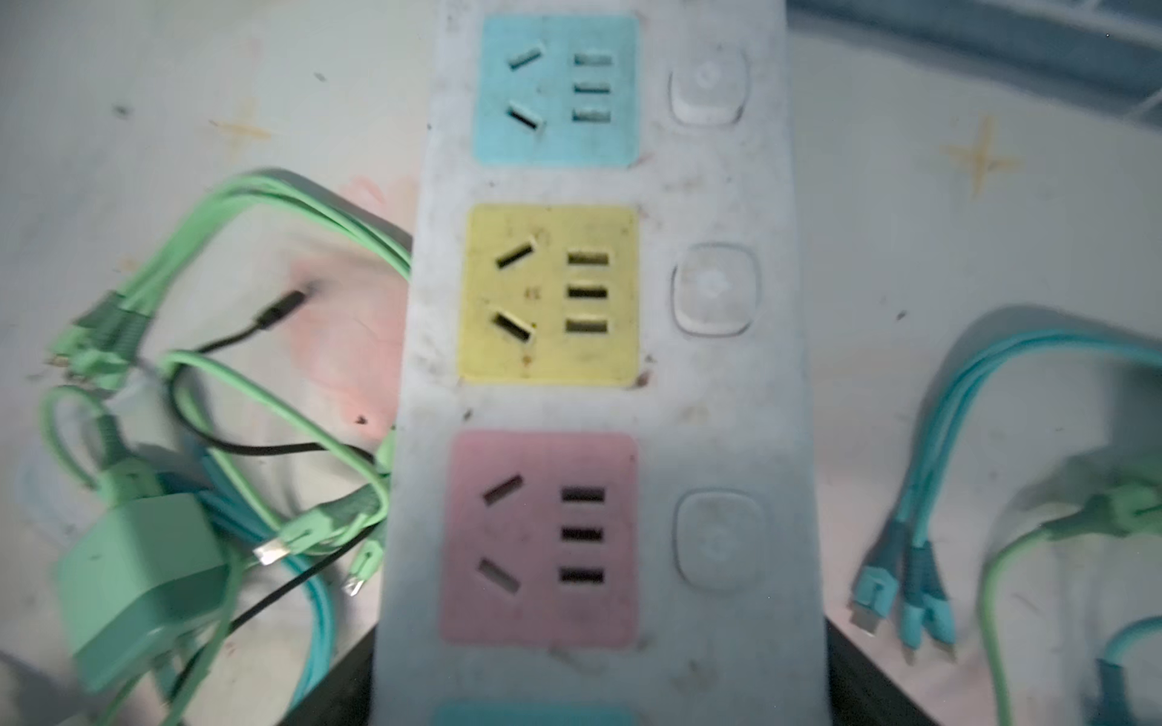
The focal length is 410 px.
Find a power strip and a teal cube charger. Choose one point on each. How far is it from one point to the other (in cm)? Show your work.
Power strip: pixel (603, 563), depth ≈ 5.8 cm
Teal cube charger: pixel (139, 578), depth ≈ 13.3 cm
Gap across the image ≈ 15.3 cm
Depth gap = 13.3 − 5.8 = 7.5 cm
Distance = √(gap across the image² + depth gap²) = √(15.3² + 7.5²) = 17.0 cm
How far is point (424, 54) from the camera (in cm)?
18.8
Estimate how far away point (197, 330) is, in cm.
17.5
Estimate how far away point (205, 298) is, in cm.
17.7
